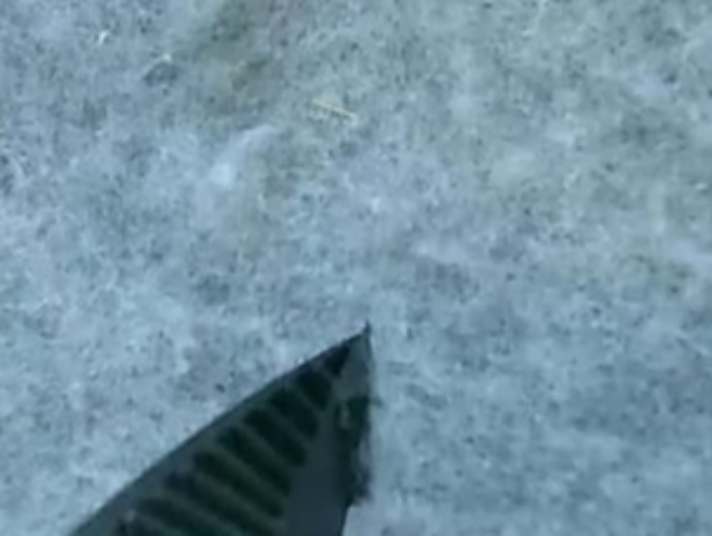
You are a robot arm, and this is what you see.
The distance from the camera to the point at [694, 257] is 12.4 cm.
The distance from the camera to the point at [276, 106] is 14.2 cm.
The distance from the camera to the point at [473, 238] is 13.3 cm.
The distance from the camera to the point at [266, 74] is 14.2 cm.
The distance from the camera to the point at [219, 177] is 14.5 cm.
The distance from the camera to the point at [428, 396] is 13.6 cm.
